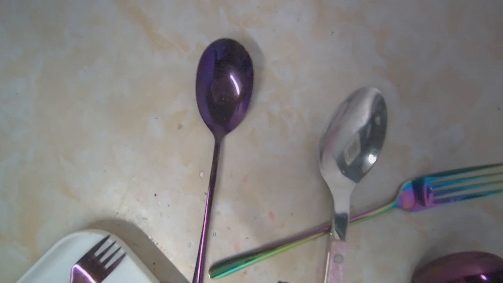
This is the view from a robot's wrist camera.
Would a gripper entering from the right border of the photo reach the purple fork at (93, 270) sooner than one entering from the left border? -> no
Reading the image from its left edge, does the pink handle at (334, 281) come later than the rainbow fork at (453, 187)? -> no
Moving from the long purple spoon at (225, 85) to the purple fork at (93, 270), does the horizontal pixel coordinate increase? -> no
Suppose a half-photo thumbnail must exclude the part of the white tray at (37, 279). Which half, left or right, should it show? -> right
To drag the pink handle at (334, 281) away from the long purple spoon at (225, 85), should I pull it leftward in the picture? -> no
